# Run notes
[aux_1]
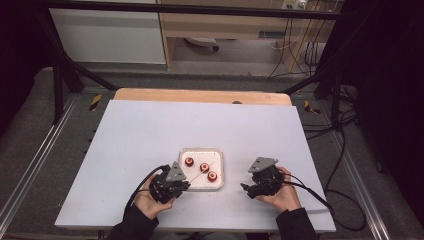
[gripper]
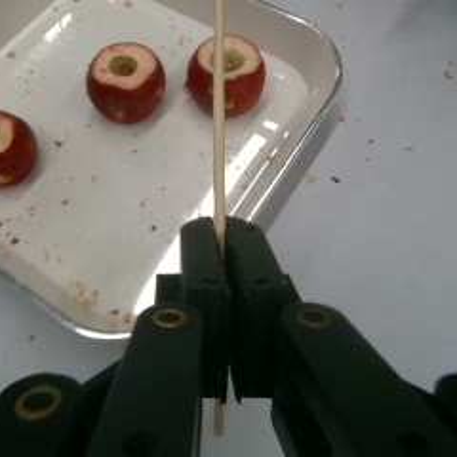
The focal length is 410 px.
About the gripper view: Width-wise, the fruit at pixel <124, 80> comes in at 0.03 m.
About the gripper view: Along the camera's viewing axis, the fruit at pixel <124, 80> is 0.15 m out.
